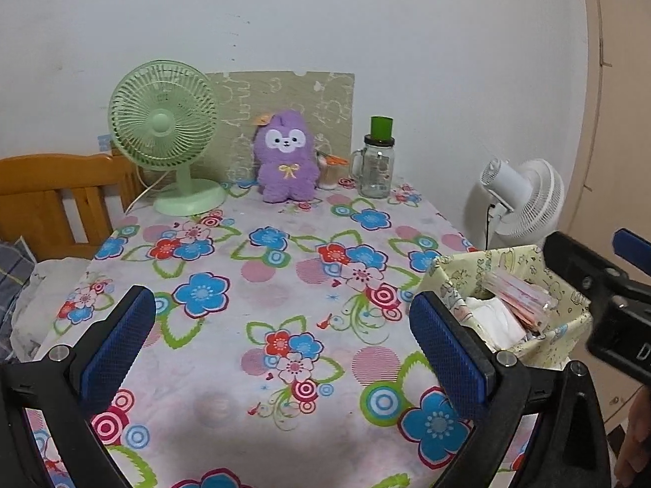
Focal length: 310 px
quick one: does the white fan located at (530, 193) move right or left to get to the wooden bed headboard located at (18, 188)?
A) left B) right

A)

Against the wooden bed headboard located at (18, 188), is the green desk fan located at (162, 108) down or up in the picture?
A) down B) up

B)

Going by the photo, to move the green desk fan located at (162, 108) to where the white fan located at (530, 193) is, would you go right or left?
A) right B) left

A)

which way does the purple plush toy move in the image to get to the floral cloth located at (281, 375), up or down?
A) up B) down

B)

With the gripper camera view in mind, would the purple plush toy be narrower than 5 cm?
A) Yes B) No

B)

